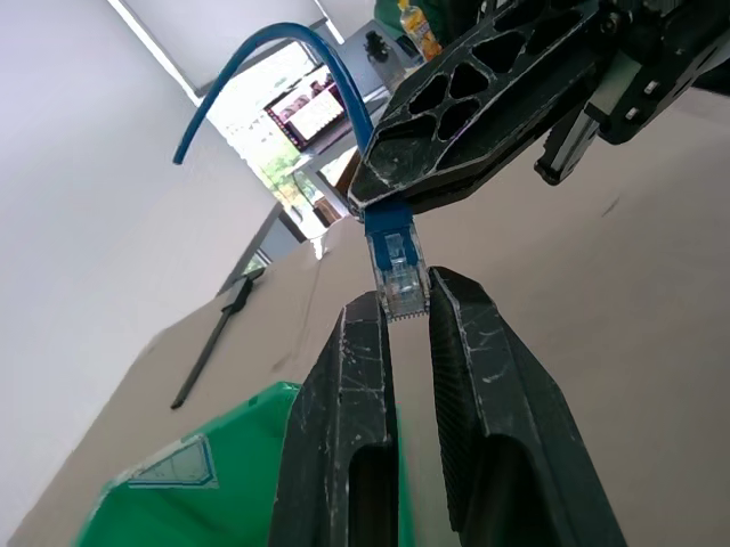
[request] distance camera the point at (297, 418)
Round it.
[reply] approximately 6 centimeters
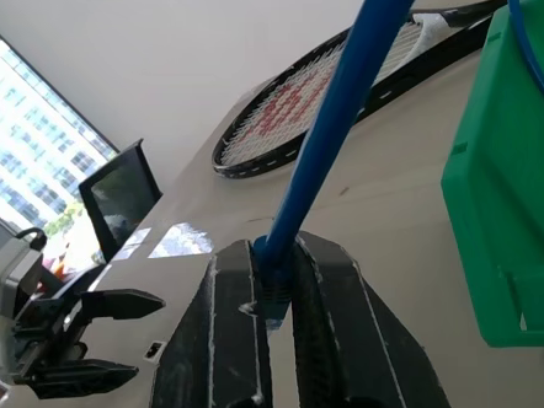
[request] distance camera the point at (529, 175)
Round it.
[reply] approximately 20 centimeters
